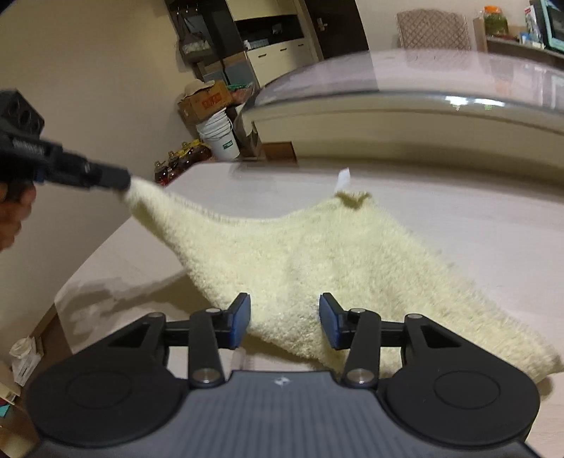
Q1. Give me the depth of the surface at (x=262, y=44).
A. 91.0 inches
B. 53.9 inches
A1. A

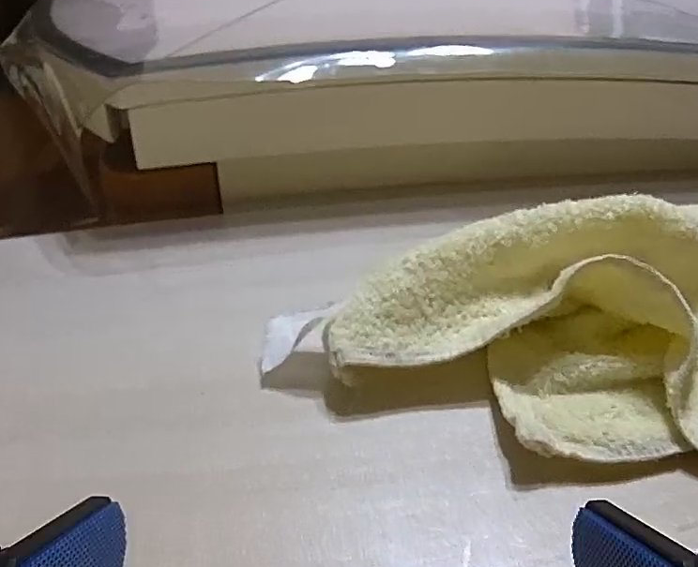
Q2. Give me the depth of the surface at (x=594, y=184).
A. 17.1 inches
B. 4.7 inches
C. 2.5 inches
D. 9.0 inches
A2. A

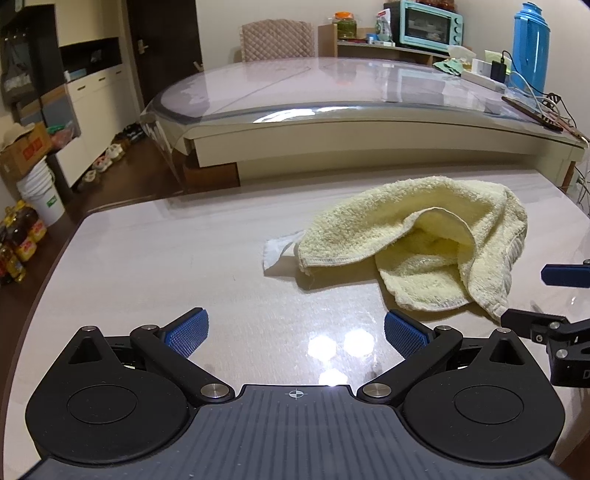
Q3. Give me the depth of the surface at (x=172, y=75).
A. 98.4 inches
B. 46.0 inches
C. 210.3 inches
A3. A

